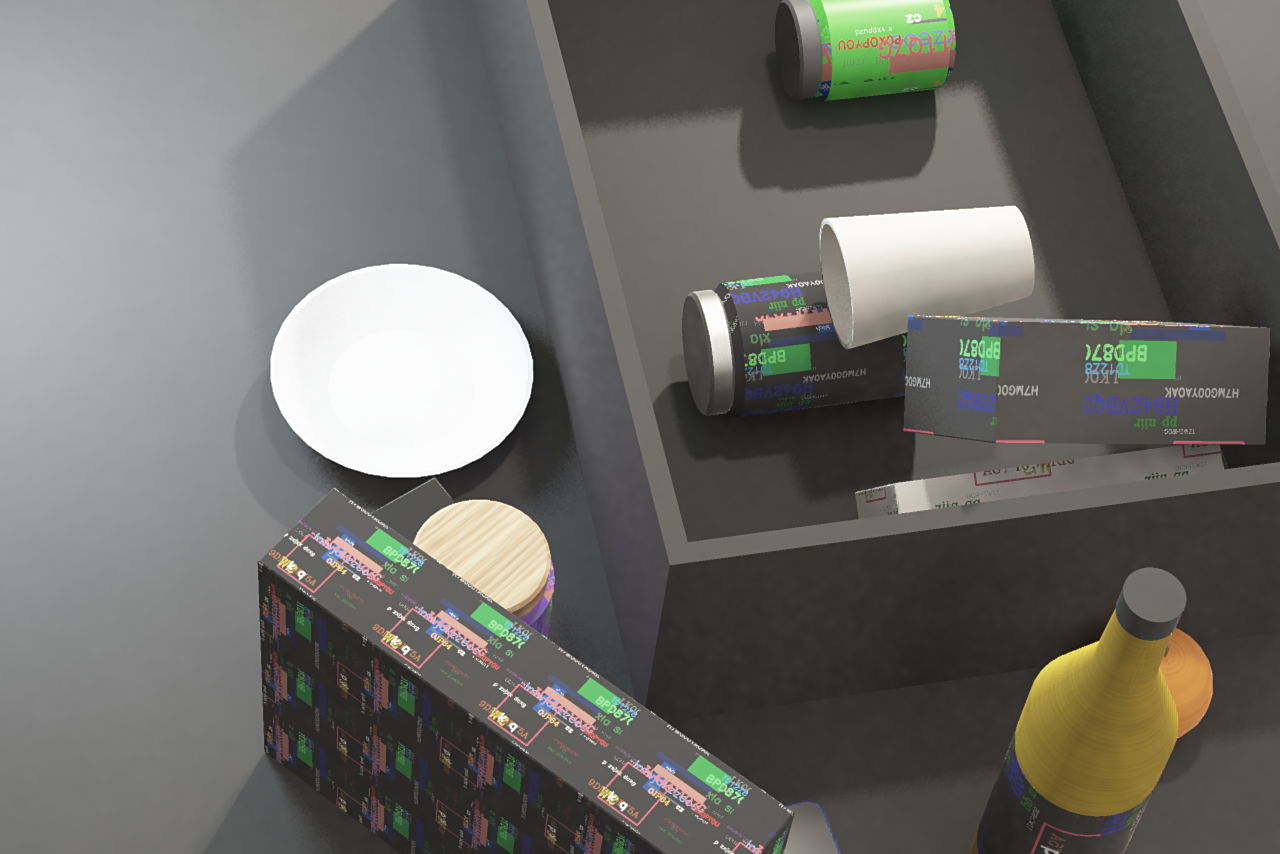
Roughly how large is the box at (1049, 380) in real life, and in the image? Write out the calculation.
Real size ≈ 20.1 cm
Opposite edges: (906, 377), (1267, 387)
Size in the image = sqrt((1267 - 906)^2 + (387 - 377)^2) = 361 px
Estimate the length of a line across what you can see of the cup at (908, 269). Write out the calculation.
Real size ≈ 12.6 cm
Opposite edges: (824, 286), (1030, 245)
Size in the image = sqrt((1030 - 824)^2 + (286 - 245)^2) = 210 px
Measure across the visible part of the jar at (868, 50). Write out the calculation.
Real size ≈ 11.4 cm
Opposite edges: (776, 50), (954, 50)
Size in the image = 954 - 776 = 178 px
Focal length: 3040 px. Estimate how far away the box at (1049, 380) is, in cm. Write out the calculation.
Distance = focal length * real size / size in the image = 3040 * 20.1 / 361 = 169.3 cm
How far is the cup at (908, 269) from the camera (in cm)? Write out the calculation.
Distance = focal length * real size / size in the image = 3040 * 12.6 / 210 = 182.4 cm
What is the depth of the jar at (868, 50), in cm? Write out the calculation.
Distance = focal length * real size / size in the image = 3040 * 11.4 / 178 = 194.7 cm
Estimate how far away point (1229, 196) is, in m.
1.78
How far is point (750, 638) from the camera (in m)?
1.65
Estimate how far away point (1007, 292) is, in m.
1.74
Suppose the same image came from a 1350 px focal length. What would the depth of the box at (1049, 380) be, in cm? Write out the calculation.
Distance = focal length * real size / size in the image = 1350 * 20.1 / 361 = 75.2 cm
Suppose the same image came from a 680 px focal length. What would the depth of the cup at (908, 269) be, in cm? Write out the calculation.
Distance = focal length * real size / size in the image = 680 * 12.6 / 210 = 40.8 cm
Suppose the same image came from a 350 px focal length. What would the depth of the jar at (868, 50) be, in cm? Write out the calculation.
Distance = focal length * real size / size in the image = 350 * 11.4 / 178 = 22.4 cm
